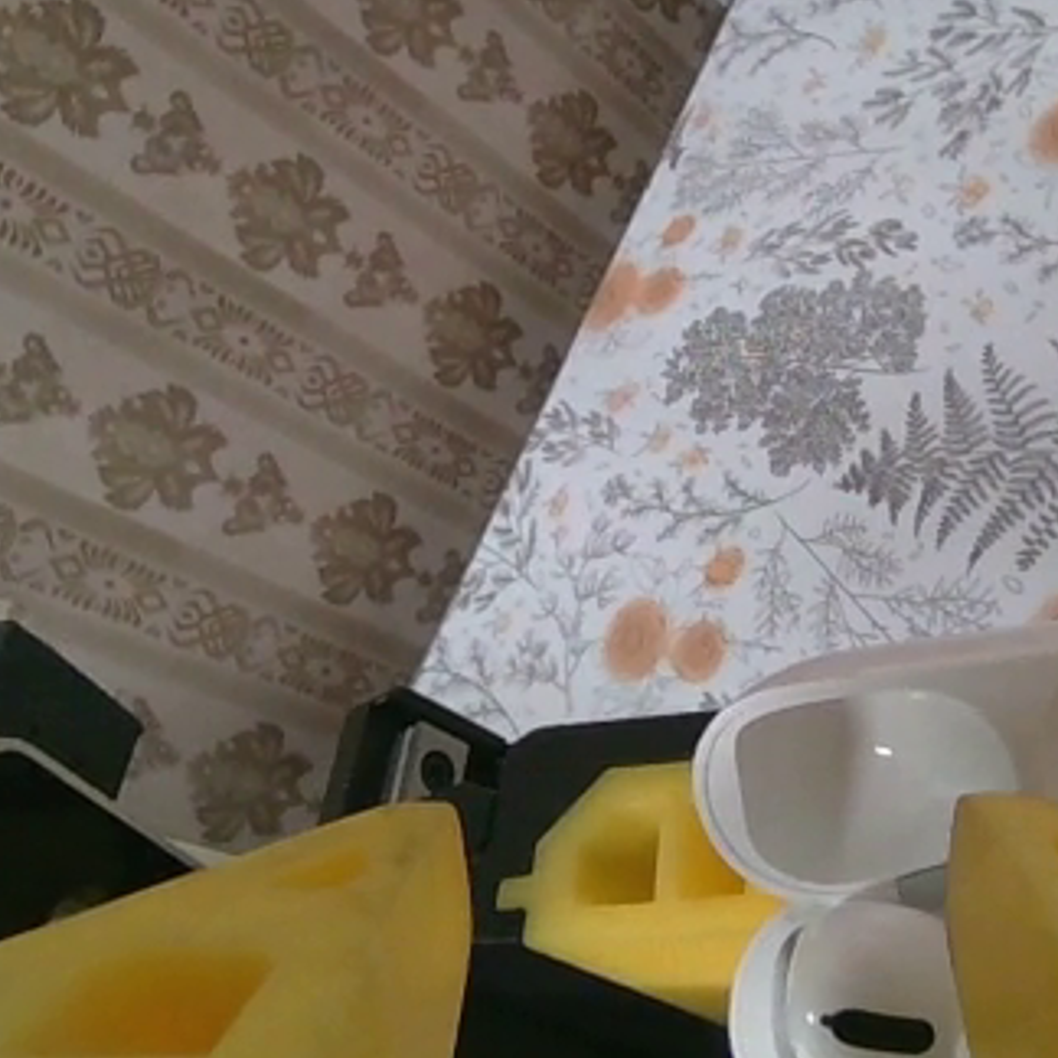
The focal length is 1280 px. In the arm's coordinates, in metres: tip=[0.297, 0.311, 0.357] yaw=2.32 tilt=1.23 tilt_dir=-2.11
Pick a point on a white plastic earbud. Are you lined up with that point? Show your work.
White plastic earbud: at (873, 1033)
Spot straight below the gripper: (904, 937)
Gap right in the picture: about -0.005 m
Gap up in the picture: about -0.007 m
Picture right, in the arm's axes = (cos(yaw), sin(yaw)) = (cos(2.32), sin(2.32)) = (-0.681, 0.732)
Picture up, in the arm's axes = (-sin(yaw), cos(yaw)) = (-0.732, -0.681)
Move = gap right * picture right + gap up * picture up = -0.005 * (-0.681, 0.732) + (-0.007) * (-0.732, -0.681) = (0.009, 0.001) m
Goal = tip + move = (0.297, 0.311) + (0.009, 0.001) = (0.306, 0.312) m
Length of the move = sqrt(0.009^2 + 0.001^2) = 0.009 m
Lined up (within 0.02 m)? 0.009 < 0.02, so yes
